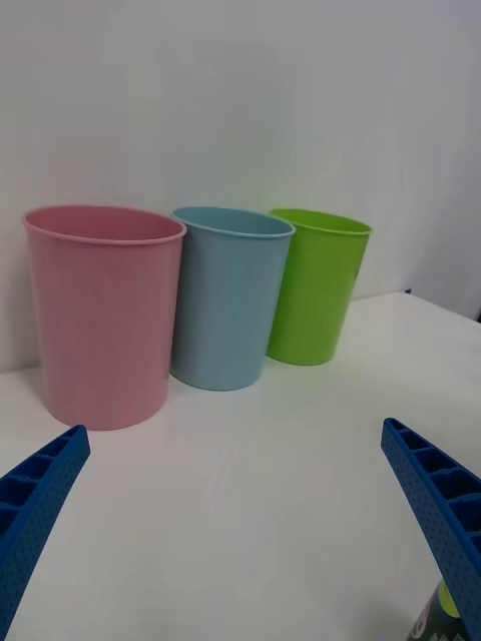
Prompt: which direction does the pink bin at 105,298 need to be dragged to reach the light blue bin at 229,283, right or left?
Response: Right

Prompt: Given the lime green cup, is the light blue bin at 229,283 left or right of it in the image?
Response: Left

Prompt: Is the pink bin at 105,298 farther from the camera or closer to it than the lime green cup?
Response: Closer

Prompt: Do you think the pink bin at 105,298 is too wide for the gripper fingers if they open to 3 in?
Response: Yep

